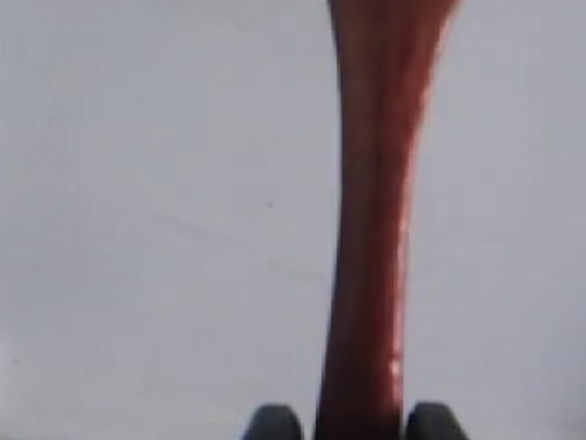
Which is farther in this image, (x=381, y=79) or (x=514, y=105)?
(x=514, y=105)

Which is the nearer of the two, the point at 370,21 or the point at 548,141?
the point at 370,21

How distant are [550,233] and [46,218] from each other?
111 mm

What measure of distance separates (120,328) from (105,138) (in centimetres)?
4.6

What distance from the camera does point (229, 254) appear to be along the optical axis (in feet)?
0.689

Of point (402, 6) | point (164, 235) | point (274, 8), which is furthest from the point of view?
point (164, 235)

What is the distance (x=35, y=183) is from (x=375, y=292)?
123 mm

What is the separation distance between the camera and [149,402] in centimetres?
22.7

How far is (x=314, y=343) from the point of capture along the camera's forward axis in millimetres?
219

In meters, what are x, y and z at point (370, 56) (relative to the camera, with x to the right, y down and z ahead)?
(0.008, -0.017, 0.099)

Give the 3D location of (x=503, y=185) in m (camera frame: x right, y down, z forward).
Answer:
(0.045, -0.007, 0.200)

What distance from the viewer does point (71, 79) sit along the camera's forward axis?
7.70 inches

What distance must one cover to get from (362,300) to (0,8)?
12.1 centimetres

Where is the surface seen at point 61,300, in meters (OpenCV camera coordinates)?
(-0.052, 0.018, 0.216)

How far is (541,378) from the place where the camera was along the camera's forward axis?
22.0 centimetres

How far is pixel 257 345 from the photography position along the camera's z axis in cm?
21.9

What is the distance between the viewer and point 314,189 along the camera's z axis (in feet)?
0.665

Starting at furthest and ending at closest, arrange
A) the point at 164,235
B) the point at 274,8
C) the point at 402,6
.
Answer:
1. the point at 164,235
2. the point at 274,8
3. the point at 402,6

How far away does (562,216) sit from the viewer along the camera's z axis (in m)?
0.203

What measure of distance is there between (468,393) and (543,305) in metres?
0.029

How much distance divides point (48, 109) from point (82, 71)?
11 millimetres

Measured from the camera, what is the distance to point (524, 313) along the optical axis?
213 millimetres

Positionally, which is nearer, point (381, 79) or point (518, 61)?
point (381, 79)
